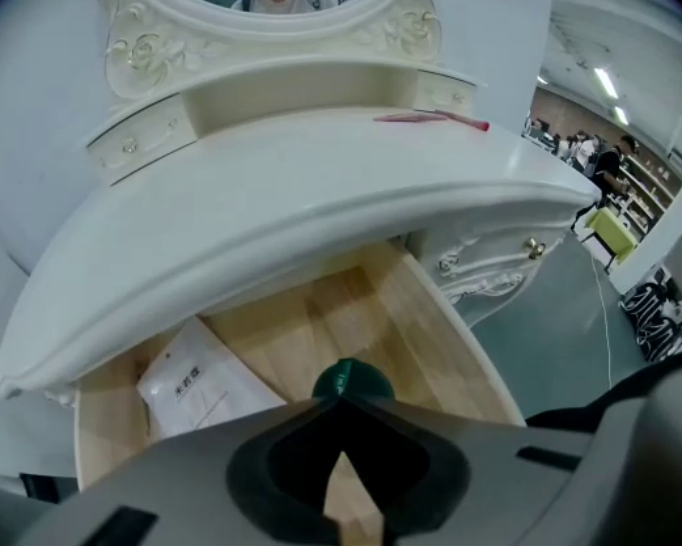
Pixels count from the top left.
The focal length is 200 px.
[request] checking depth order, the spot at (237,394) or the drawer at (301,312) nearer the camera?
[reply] The closer one is the spot at (237,394).
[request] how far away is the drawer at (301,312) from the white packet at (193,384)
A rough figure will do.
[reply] They're about 14 cm apart.
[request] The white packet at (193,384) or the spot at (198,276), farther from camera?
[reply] The more distant is the white packet at (193,384).
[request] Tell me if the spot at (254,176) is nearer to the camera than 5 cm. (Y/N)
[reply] N
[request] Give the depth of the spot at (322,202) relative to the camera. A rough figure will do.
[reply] 8 cm.
